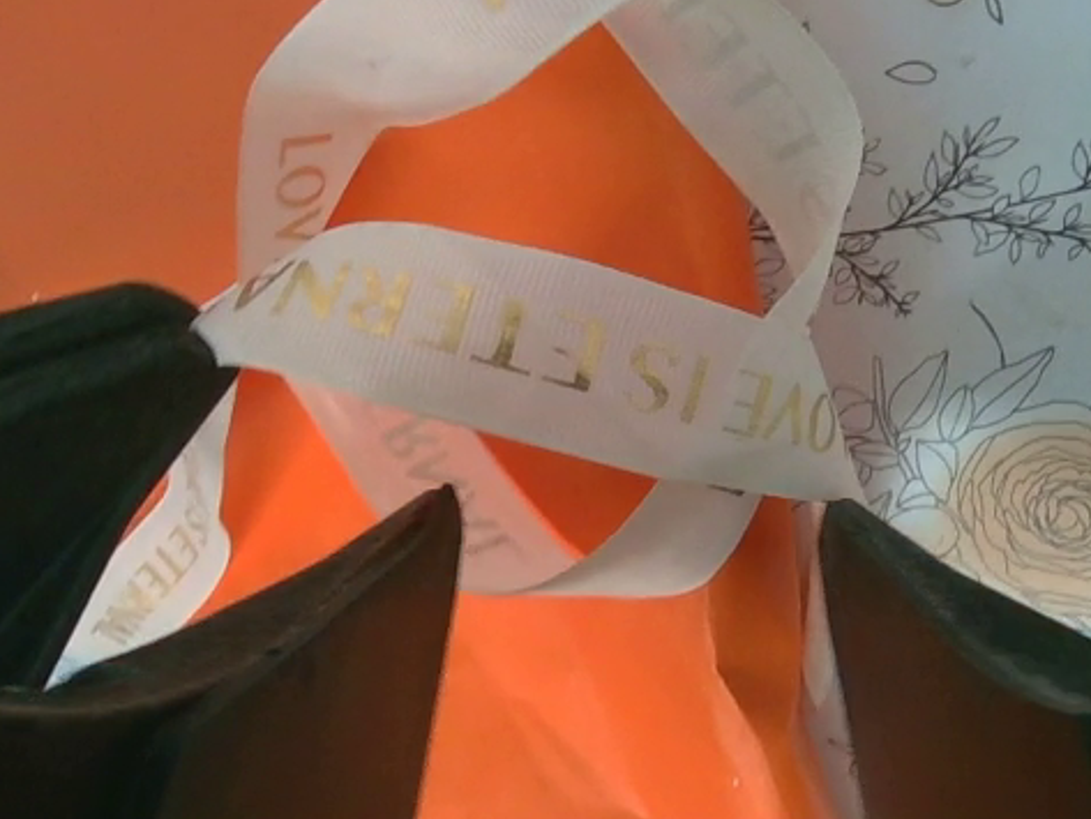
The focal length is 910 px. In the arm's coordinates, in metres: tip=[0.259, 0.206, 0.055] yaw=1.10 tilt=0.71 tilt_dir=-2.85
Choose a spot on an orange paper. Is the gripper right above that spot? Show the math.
Orange paper: at (626, 808)
Where the gripper would land: (637, 518)
Gap right in the picture ~ -0.007 m
Gap up in the picture ~ -0.072 m
Picture right, in the arm's axes = (cos(yaw), sin(yaw)) = (cos(1.10), sin(1.10)) = (0.454, 0.891)
Picture up, in the arm's axes = (-sin(yaw), cos(yaw)) = (-0.891, 0.454)
Move = gap right * picture right + gap up * picture up = -0.007 * (0.454, 0.891) + (-0.072) * (-0.891, 0.454) = (0.061, -0.039) m
New position = tip + move = (0.259, 0.206) + (0.061, -0.039) = (0.320, 0.167) m
Distance to move = sqrt(0.061**2 + (-0.039)**2) = 0.072 m
Lined up (within 0.02 m)? 0.072 >= 0.02, so no
